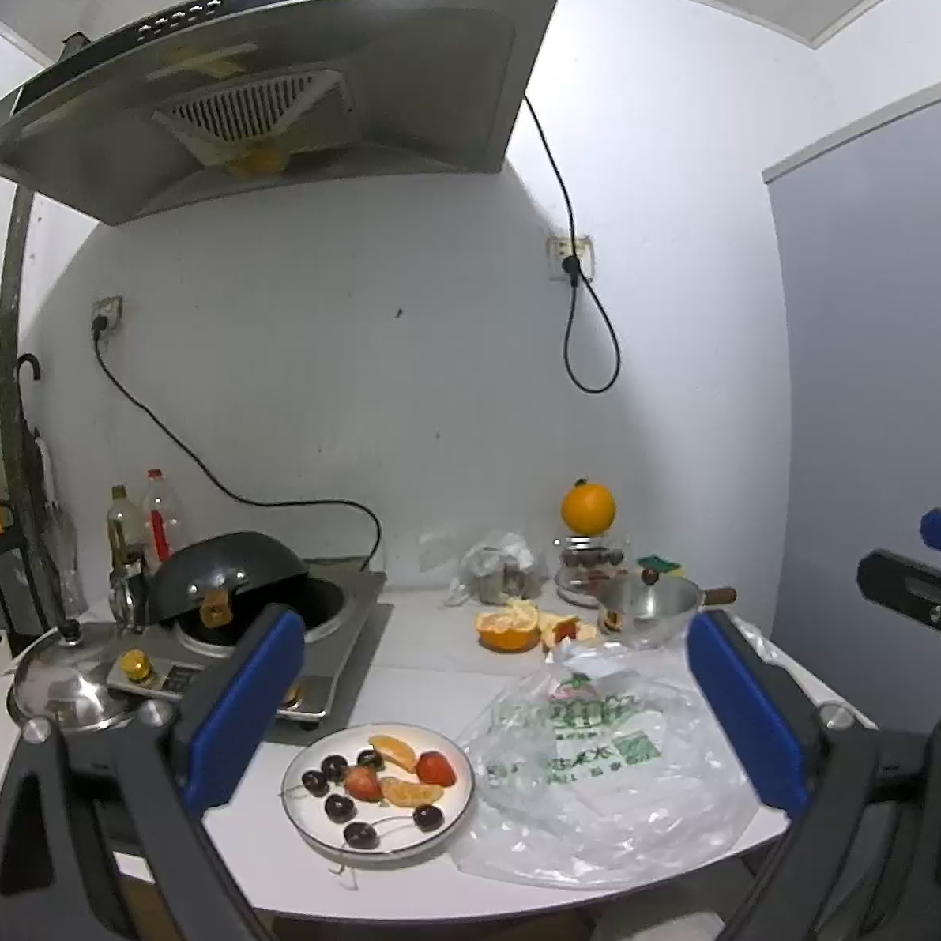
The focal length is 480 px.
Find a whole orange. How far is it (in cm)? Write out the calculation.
Position in the image: (588, 507)
Opposite edges: (572, 533), (603, 487)
Apparent size = √((603 − 572)² + (533 − 487)²) = 55 px
Physical size ≈ 9.5 cm
Depth = focal length × physical size ÷ apparent size = 480 × 9.5 ÷ 55 = 82.9 cm
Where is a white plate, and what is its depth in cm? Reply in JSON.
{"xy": [306, 819], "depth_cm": 34.0}
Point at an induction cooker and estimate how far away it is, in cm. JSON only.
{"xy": [329, 641], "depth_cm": 57.0}
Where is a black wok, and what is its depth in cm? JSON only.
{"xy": [227, 574], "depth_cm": 62.0}
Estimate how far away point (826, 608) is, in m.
0.68
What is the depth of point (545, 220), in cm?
86.1
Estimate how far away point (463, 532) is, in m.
0.94
